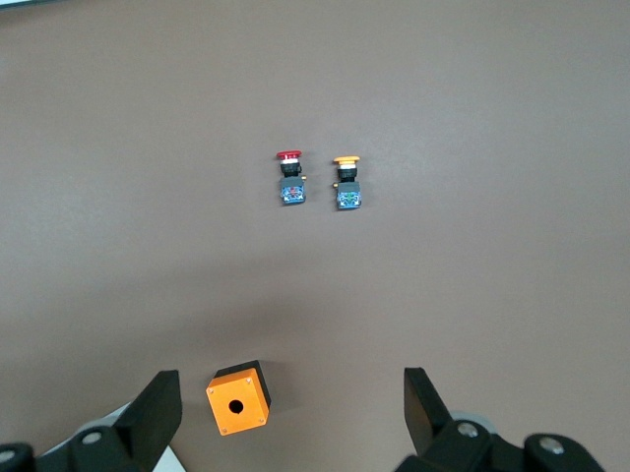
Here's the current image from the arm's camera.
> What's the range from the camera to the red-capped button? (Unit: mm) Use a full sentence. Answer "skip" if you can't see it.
The estimated depth of the red-capped button from the camera is 561 millimeters.
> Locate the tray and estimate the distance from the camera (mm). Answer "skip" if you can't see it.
skip
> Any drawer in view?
no
